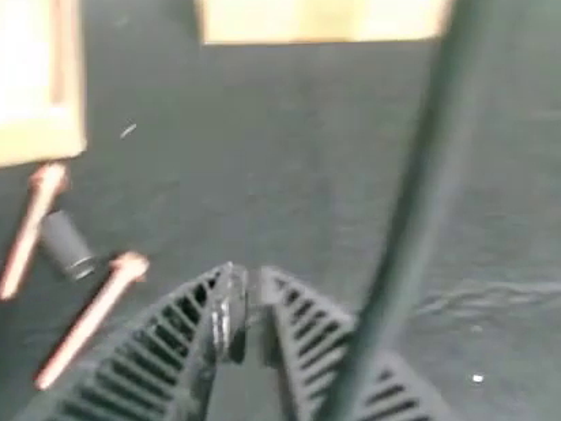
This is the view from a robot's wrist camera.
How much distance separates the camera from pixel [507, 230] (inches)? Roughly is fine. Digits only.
14
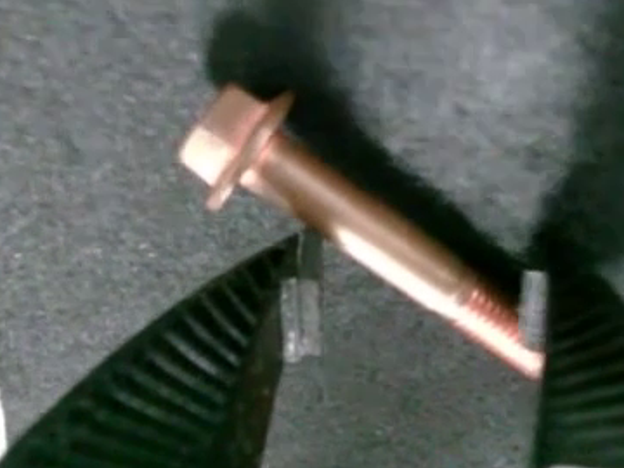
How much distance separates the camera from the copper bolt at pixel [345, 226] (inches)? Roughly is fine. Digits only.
4
